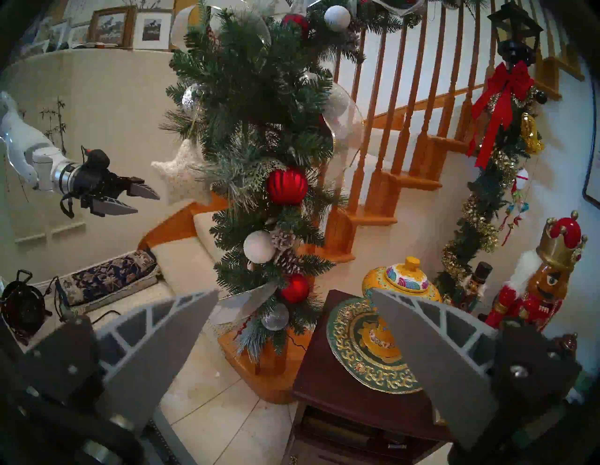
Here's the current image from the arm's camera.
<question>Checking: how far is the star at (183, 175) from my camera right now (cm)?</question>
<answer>~37.9 cm</answer>
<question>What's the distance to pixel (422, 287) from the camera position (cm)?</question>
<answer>~38.1 cm</answer>
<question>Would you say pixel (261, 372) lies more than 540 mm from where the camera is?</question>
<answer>Yes</answer>
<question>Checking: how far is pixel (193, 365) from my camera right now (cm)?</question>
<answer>~104.3 cm</answer>
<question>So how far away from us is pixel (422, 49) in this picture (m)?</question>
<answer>~0.778 m</answer>
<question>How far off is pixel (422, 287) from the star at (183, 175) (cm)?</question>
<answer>~45.9 cm</answer>
